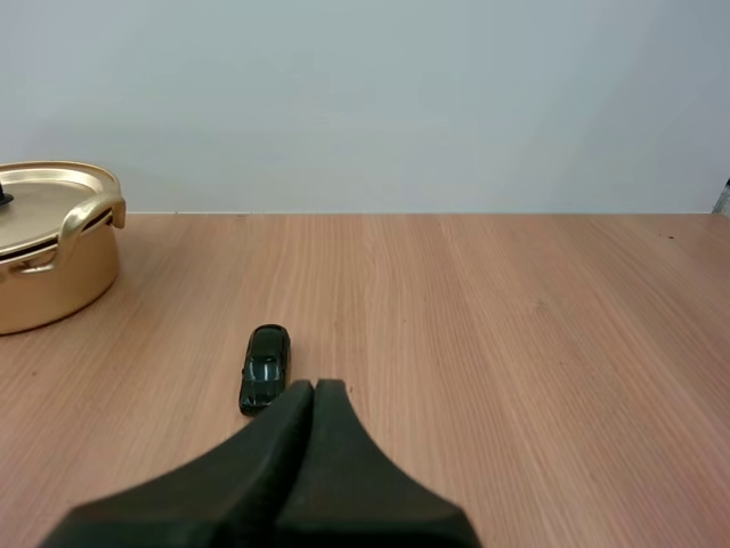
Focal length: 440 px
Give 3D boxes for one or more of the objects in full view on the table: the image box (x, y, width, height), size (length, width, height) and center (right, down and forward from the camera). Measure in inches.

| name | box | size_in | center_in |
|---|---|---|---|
| black toy car | [240, 324, 51, 92] | [2.4, 1.1, 0.8] | [-2.4, 2.5, 11.1] |

